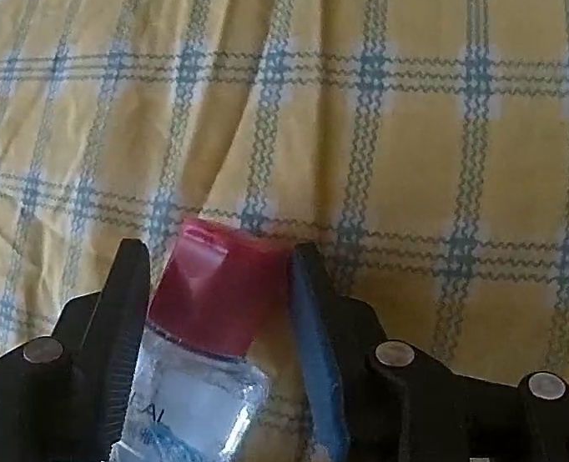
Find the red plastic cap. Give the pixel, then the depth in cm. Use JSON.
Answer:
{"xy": [222, 294], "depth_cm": 11.4}

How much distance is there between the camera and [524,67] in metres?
0.119

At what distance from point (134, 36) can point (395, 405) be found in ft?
0.457

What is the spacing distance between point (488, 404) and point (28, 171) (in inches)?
6.36

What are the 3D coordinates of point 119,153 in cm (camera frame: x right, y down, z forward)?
(-5.2, -2.4, 15.4)

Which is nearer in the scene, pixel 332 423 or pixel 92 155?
pixel 332 423

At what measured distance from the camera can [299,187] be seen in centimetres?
13.5

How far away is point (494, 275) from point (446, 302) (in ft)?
0.043

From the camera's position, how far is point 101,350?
81 millimetres

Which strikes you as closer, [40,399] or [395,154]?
[40,399]

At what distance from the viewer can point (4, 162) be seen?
6.79 inches

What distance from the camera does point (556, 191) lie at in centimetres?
11.5

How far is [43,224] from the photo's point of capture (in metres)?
0.162

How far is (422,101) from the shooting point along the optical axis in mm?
128

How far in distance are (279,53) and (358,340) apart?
0.285 ft

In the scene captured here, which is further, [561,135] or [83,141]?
[83,141]

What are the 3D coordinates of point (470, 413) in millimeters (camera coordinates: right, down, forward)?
(30, 31, 77)

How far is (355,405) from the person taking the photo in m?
0.078
